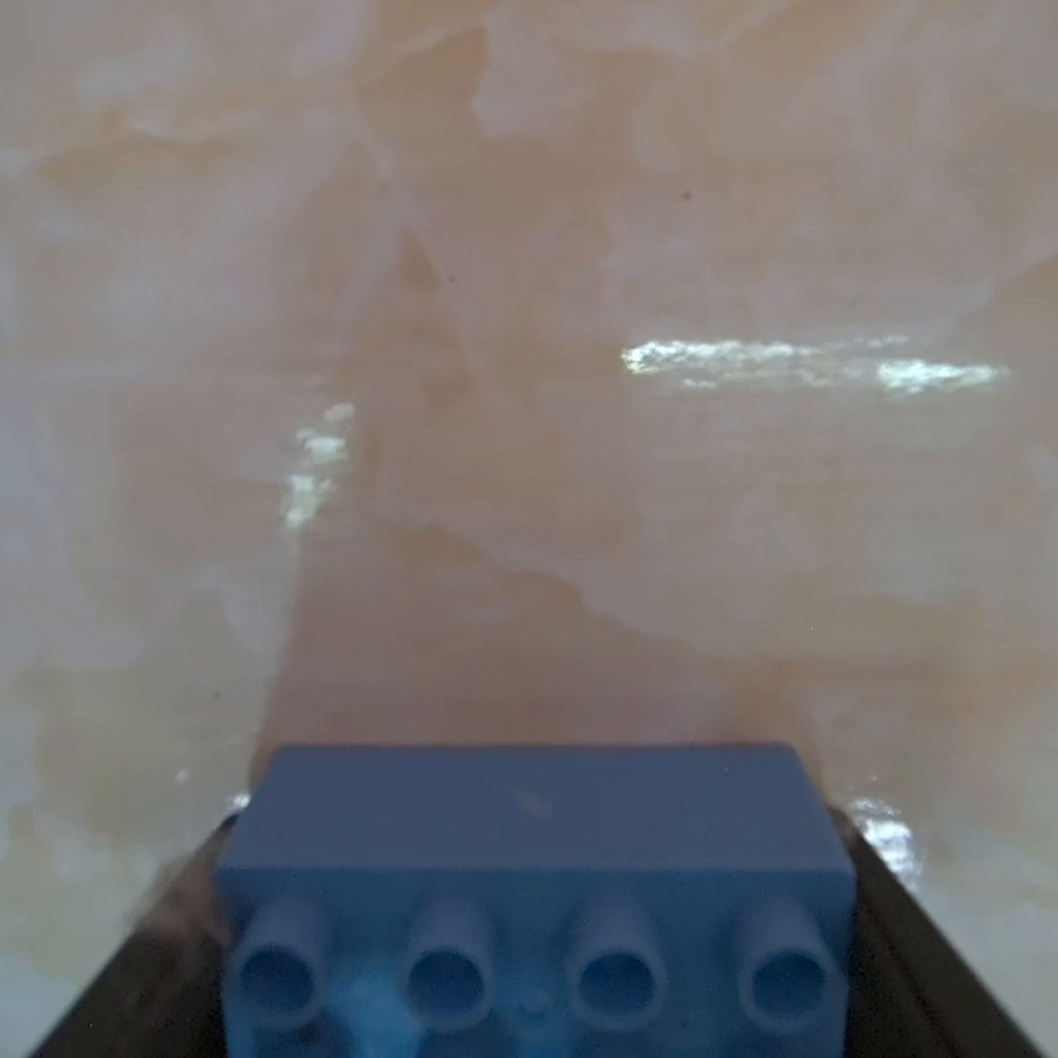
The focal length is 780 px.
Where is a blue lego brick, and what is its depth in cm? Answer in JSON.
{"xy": [538, 938], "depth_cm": 7.5}
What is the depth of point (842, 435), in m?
0.089
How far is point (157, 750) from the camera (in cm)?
9.6
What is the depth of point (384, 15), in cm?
8.2
